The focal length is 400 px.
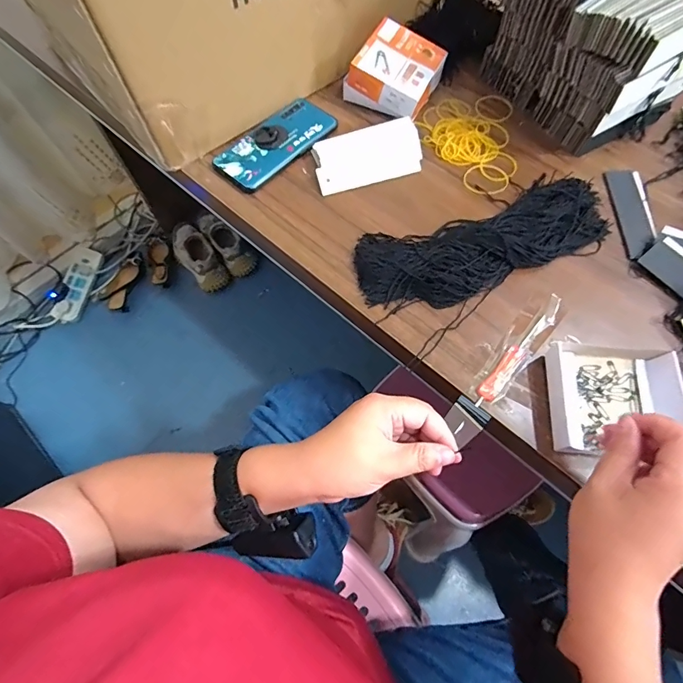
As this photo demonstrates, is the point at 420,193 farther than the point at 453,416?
Yes

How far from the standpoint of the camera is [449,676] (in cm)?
45.0

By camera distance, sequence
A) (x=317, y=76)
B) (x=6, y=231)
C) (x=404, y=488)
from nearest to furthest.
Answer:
(x=317, y=76) → (x=404, y=488) → (x=6, y=231)

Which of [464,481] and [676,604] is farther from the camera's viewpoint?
[676,604]

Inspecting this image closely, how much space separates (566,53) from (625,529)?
18.52 inches

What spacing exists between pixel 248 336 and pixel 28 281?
0.714 m

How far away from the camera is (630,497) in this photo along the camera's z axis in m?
0.258

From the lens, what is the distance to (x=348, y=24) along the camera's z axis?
515 millimetres

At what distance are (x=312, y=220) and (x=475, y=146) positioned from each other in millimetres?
229

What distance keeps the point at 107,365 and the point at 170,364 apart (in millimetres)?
183

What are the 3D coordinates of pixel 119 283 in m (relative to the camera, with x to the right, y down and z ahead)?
(-0.700, -0.182, 1.271)

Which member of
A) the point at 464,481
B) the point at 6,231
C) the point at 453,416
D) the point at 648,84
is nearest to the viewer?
the point at 453,416

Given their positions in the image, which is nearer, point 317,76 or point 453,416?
point 453,416

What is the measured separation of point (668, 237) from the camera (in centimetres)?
42.6

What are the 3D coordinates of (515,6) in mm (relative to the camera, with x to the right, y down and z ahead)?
(199, -384, 462)

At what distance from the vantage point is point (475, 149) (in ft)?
1.663

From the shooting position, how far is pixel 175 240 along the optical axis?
1.332m

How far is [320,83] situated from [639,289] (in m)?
0.473

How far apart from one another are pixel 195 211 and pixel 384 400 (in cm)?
133.8

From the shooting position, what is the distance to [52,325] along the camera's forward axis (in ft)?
4.026

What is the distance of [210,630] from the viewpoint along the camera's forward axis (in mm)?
213

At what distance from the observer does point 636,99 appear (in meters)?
0.436

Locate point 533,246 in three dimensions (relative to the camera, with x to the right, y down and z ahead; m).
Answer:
(0.205, -0.101, 0.429)
